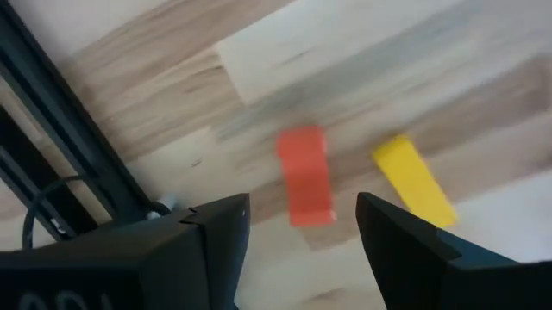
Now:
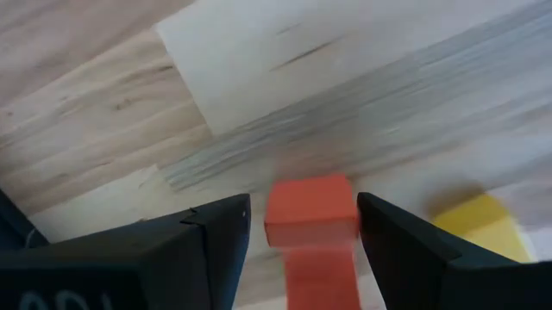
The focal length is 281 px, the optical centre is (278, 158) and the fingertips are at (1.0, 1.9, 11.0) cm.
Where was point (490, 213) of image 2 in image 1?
[402, 147]
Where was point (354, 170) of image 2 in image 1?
[324, 123]
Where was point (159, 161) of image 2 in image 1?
[212, 123]
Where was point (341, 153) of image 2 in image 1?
[316, 113]
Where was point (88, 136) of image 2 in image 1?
[169, 109]
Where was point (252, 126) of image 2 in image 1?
[266, 99]
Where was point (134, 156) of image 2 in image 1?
[197, 120]
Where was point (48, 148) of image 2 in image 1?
[144, 117]
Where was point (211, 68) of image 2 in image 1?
[244, 67]
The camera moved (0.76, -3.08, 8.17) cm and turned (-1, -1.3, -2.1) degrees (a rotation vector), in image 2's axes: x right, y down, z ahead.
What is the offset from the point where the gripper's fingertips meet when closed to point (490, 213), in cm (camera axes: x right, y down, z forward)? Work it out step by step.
Match in image 1: (402, 147)
Lens distortion: small
With the camera's turn undone = (402, 147) rotated by (1, 1.3, 2.1) degrees = (410, 147)
Parallax in x = 410 − 490 = -80 px
Pixels from centre = 410 − 278 = 132 px
Depth = (focal length × move right − pixels from centre × move ahead) ÷ parallax = (281 × 0.76 − 132 × 8.17) ÷ (-80) = (213.56 − 1078.44) ÷ (-80) = -864.88 ÷ (-80) = 10.8 cm
Right of the camera ≈ 8.3 cm
Down from the camera ≈ 2.2 cm
From the fingertips = (right, down, depth) − fingertips = (8.3, 2.2, 10.8) − (1.0, 1.9, 11.0) = (7.3, 0.3, -0.2) cm
Would closing now pinch that exact spot? no
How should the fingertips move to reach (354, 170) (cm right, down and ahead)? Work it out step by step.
Match in image 1: (324, 123)
Lens distortion: small
With the camera's turn undone = (324, 123) rotated by (1, 1.3, 2.1) degrees = (332, 120)
Parallax in y = 120 − 170 = -50 px
Pixels from centre = 120 − 158 = -38 px
Depth = (focal length × move down − pixels from centre × move ahead) ÷ parallax = (281 × (-3.08) − (-38) × 8.17) ÷ (-50) = (-865.48 − (-310.46)) ÷ (-50) = -555.02 ÷ (-50) = 11.1 cm
Right of the camera = (x − centre x) × depth ÷ focal length = (354 − 278) × 11.1 ÷ 281 = 3.0 cm
Down from the camera = (y − centre y) × depth ÷ focal length = (170 − 158) × 11.1 ÷ 281 = 0.5 cm
From the fingertips = (right, down, depth) − fingertips = (3.0, 0.5, 11.1) − (1.0, 1.9, 11.0) = (2.0, -1.4, 0.1) cm
Would closing now pinch that exact spot? maybe
